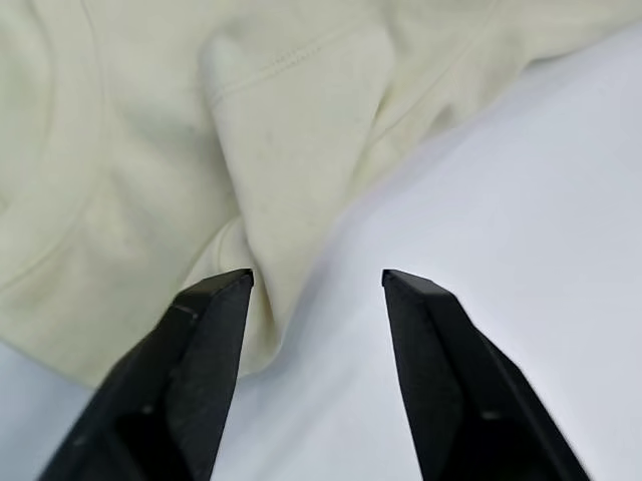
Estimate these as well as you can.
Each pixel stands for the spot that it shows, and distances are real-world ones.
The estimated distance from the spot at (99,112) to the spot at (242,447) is 139mm.
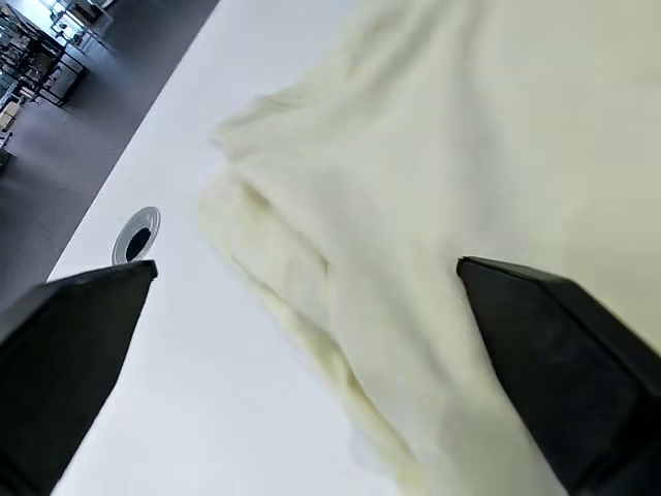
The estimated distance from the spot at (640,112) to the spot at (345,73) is 172mm.
